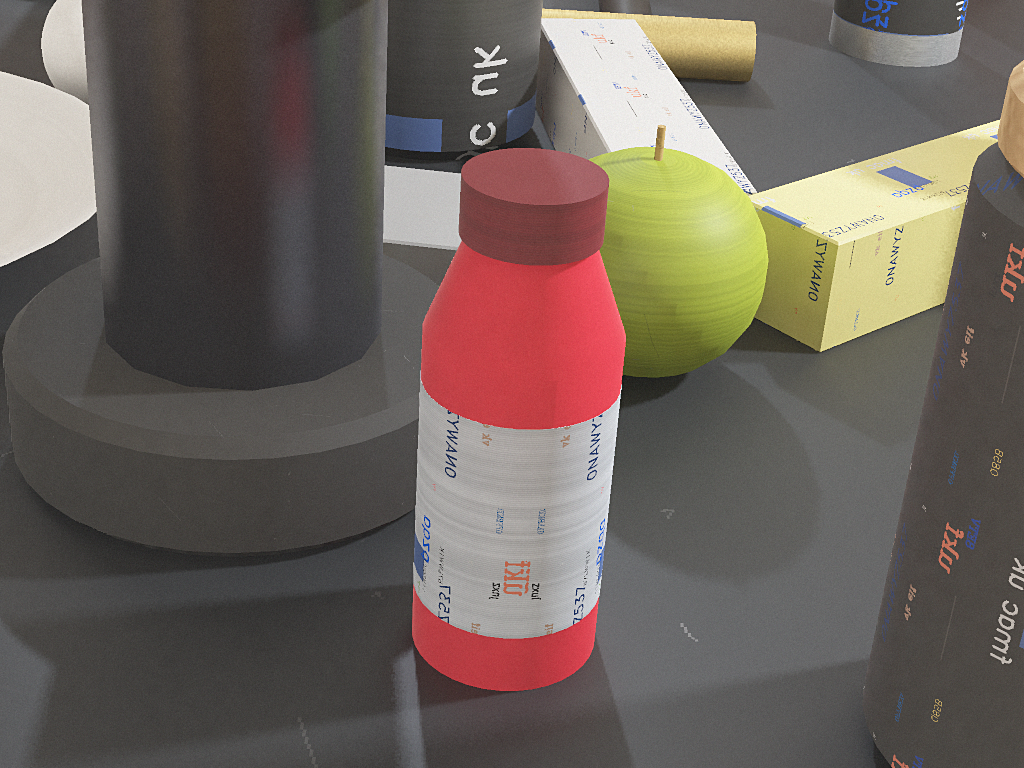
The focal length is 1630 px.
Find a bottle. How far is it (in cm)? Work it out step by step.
Pixel: (517, 426)
Edge pixels: (507, 690), (532, 148)
Size in the image = √((532 - 507)² + (690 - 148)²) = 543 px
Actual size ≈ 12.1 cm
Depth = focal length × actual size / size in the image = 1630 × 12.1 / 543 = 36.3 cm
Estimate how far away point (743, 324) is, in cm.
48.0
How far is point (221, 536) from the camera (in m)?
0.398
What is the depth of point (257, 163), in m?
0.380
